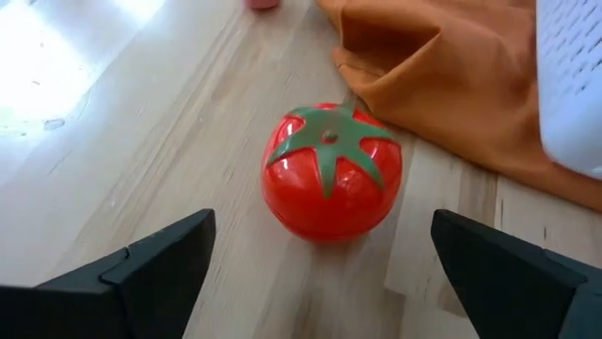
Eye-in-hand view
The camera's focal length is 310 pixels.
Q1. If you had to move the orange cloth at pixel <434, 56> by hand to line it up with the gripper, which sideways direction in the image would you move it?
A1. left

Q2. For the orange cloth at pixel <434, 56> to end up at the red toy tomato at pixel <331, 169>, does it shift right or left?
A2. left

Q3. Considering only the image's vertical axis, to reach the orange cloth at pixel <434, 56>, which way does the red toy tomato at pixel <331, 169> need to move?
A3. up

